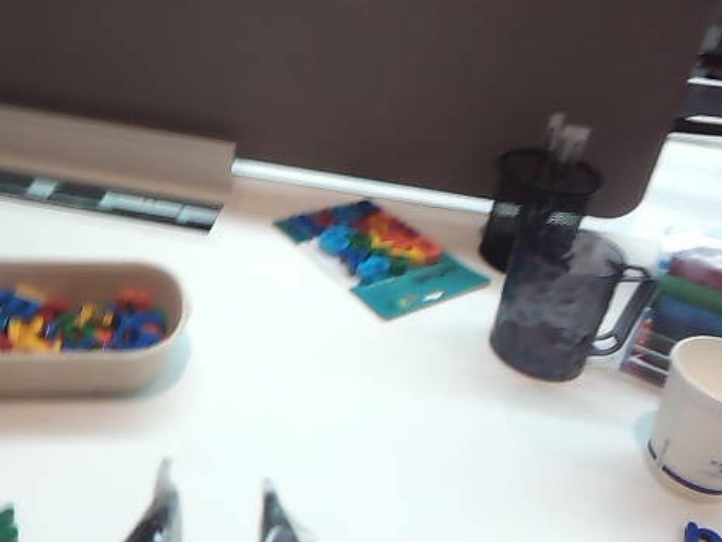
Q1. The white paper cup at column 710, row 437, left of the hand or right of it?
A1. right

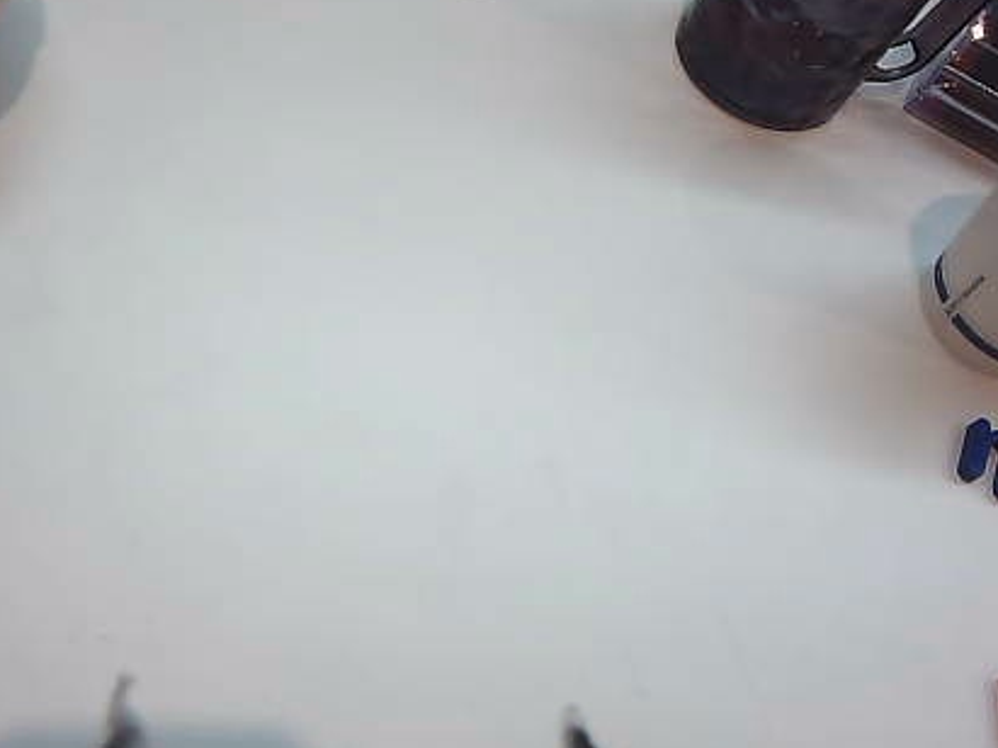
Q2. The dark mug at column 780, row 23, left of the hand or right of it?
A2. right

